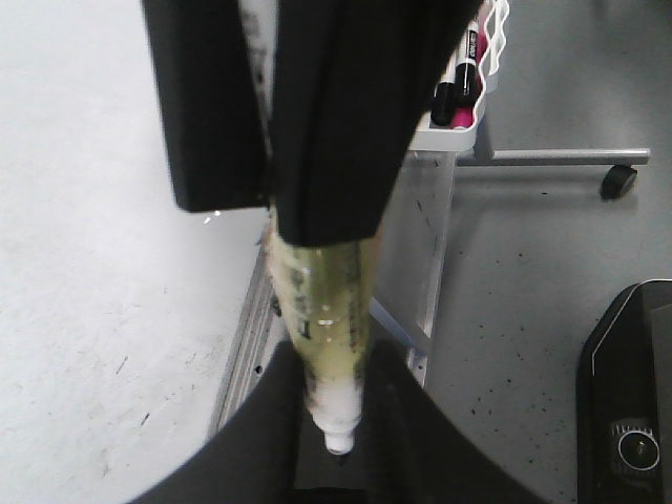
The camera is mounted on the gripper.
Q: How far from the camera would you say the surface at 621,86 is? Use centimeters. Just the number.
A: 114.3
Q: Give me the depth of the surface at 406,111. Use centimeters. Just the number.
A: 7.3
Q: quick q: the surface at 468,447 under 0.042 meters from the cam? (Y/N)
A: N
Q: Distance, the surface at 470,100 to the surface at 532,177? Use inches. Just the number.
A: 30.4
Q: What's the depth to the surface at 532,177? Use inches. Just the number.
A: 43.3
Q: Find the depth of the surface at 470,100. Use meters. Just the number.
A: 0.395
